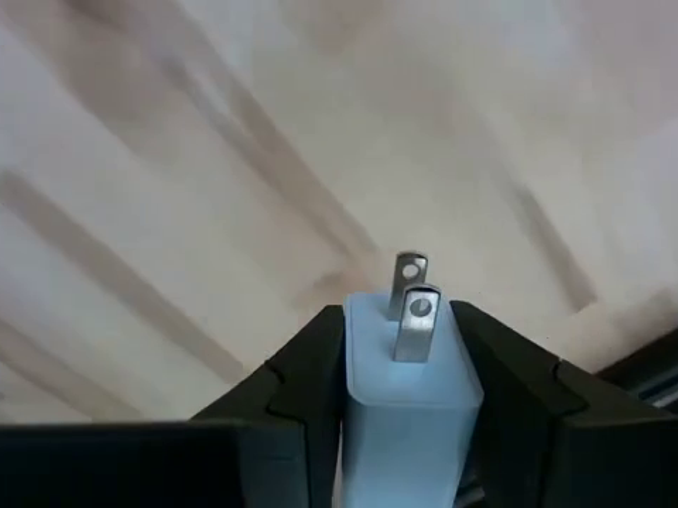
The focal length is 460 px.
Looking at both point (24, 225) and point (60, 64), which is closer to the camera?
point (60, 64)

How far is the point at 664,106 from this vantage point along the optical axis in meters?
0.195

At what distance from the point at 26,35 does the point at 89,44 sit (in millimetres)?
24

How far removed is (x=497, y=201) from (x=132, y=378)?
21.8 cm

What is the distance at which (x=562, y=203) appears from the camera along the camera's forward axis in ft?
0.709

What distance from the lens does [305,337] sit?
3.38 inches

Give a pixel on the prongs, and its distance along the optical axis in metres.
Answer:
[411, 305], 0.083 metres

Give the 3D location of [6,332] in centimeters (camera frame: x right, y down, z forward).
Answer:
(-17.3, 4.1, 24.8)

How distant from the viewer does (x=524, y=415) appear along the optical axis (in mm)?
65

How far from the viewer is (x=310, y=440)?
6.3 centimetres

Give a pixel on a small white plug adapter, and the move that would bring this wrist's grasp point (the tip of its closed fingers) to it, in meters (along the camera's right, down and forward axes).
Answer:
(400,402), offset (-0.006, 0.007, -0.032)

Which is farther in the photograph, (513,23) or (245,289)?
(245,289)

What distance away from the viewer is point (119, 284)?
0.235m

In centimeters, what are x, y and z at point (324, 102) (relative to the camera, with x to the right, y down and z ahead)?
(-0.6, -6.4, 19.5)

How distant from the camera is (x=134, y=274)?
0.762 feet

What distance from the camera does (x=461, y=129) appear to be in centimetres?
20.0

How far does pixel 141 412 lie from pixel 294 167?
17.6cm

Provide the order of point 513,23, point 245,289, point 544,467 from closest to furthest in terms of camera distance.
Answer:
1. point 544,467
2. point 513,23
3. point 245,289

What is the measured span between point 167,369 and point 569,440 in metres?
0.243
